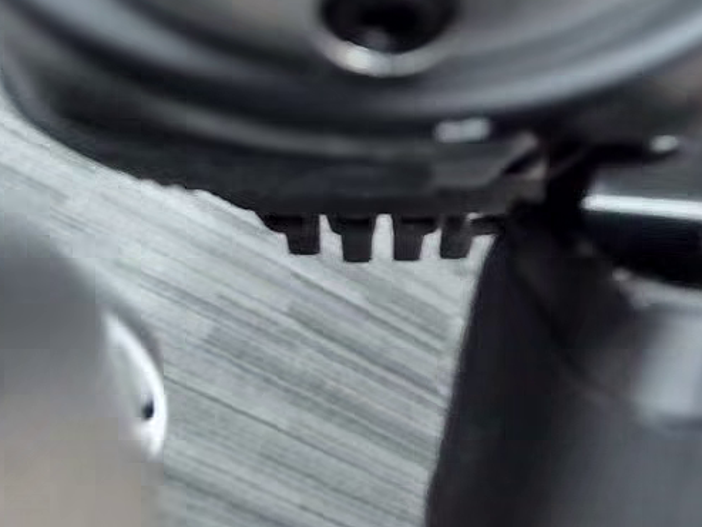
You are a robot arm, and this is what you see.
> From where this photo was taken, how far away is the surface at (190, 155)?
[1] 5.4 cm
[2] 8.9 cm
1
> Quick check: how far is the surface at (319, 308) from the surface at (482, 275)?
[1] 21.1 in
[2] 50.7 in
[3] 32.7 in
1
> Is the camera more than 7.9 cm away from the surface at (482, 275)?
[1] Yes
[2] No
2
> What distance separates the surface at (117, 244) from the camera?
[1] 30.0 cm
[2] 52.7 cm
2
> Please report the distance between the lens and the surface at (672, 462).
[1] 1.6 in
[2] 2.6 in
1
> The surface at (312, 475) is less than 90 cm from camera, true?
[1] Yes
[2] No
1
